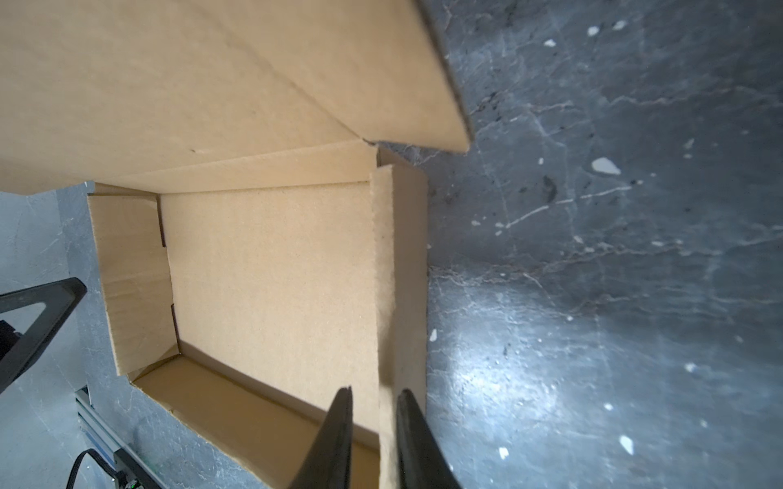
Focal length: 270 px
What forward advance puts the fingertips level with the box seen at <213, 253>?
I'd say 14.3 centimeters.

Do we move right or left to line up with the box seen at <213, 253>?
Hmm, left.

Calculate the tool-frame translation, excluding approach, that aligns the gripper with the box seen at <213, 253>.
It's 13.2 centimeters left and 2.3 centimeters down.

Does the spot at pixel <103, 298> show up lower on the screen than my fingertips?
No.

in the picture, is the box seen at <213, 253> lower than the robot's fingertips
No.

